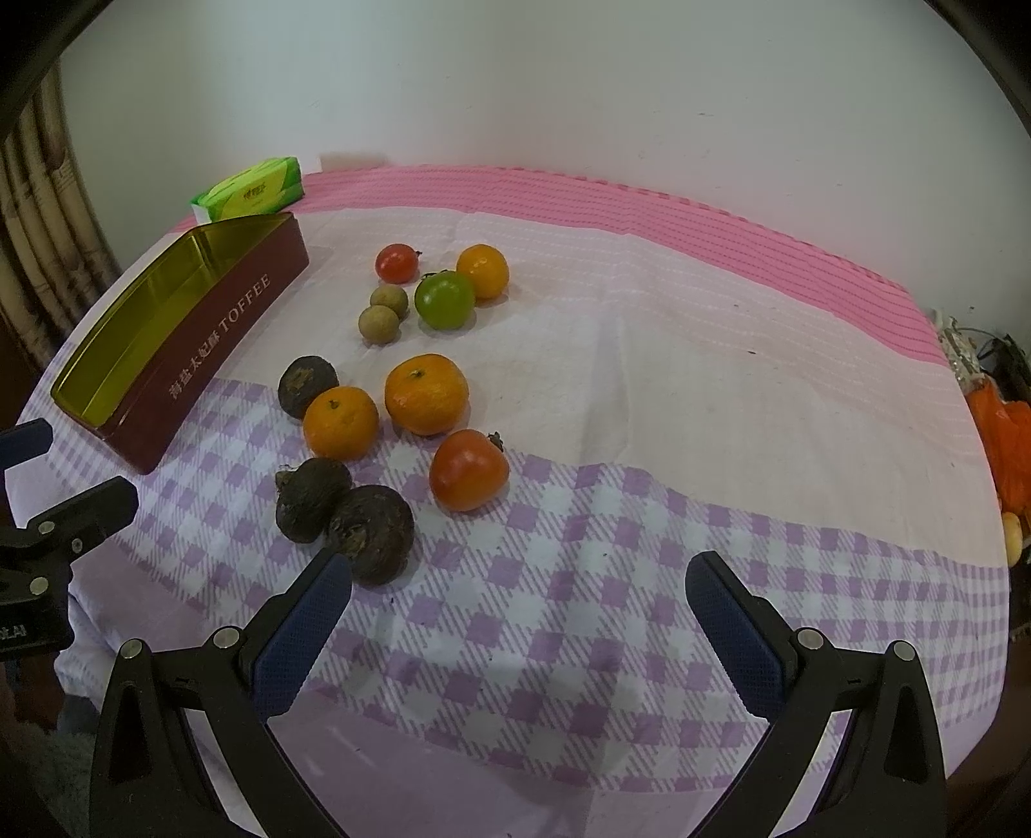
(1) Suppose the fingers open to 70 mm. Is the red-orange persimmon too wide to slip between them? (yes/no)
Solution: no
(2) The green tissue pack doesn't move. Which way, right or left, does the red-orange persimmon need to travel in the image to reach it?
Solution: left
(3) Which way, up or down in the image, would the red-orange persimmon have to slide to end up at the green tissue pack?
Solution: up
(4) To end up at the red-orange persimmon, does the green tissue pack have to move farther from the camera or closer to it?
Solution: closer
